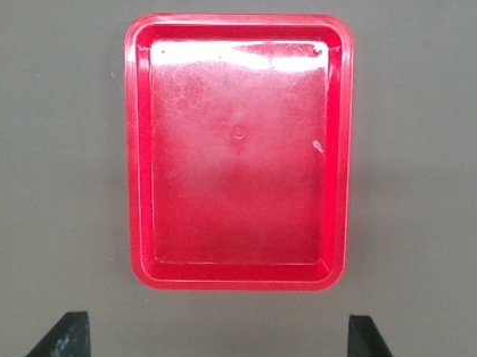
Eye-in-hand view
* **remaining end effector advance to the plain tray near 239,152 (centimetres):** 39.4
